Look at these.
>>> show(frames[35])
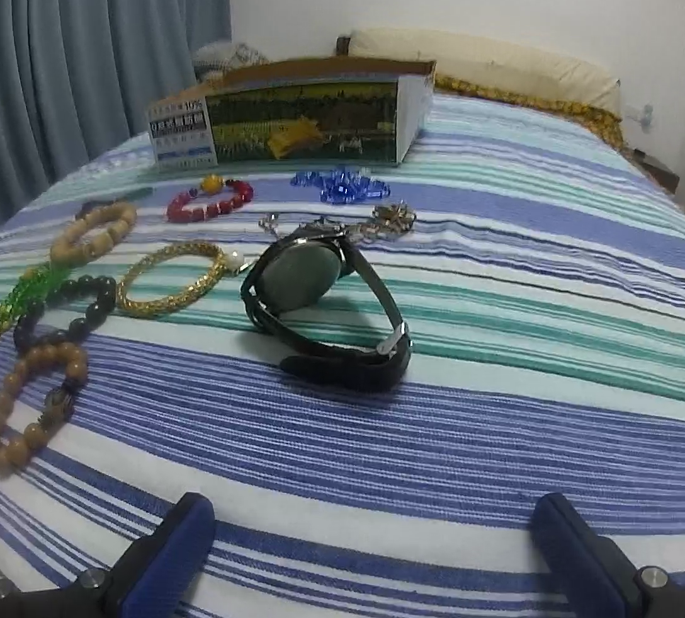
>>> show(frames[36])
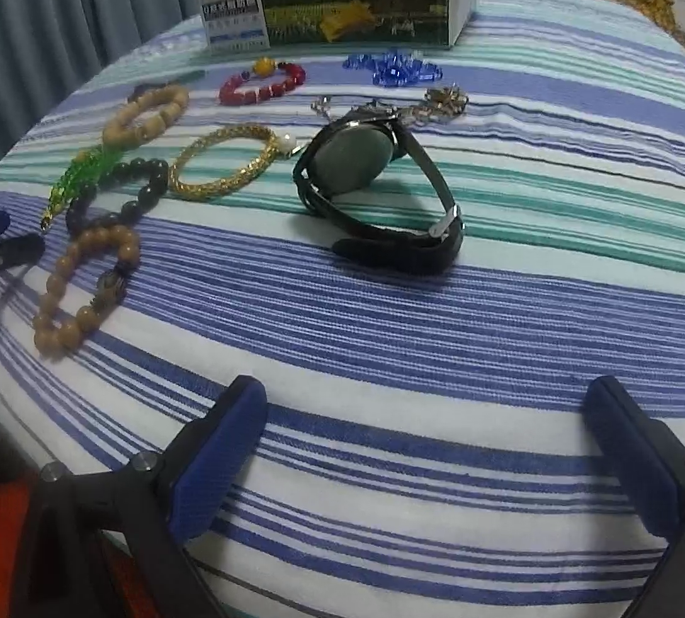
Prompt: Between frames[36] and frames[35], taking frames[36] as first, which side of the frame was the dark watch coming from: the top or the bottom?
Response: the top

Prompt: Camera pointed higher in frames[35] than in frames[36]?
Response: yes

